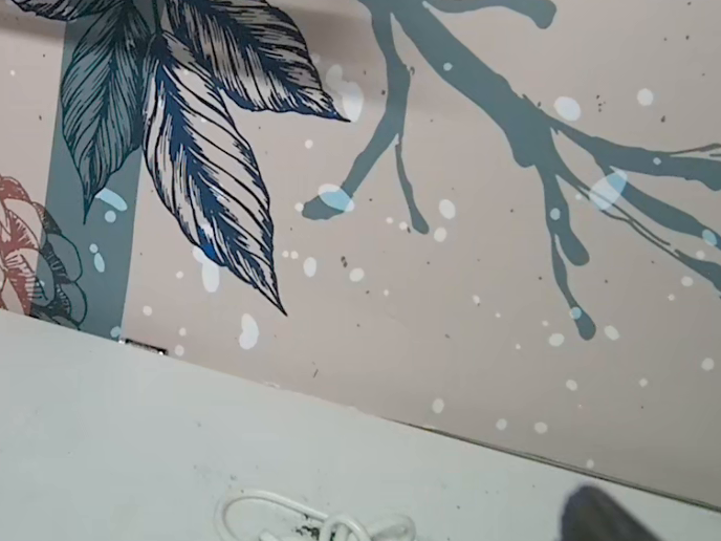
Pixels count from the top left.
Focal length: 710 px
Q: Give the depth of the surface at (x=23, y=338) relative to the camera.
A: 562 millimetres
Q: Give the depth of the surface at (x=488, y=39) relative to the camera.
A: 551 millimetres
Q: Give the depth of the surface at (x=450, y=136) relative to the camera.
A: 576 millimetres
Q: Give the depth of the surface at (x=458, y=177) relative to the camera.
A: 586 millimetres
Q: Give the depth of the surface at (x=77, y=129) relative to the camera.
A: 577 millimetres
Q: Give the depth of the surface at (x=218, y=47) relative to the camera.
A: 556 millimetres
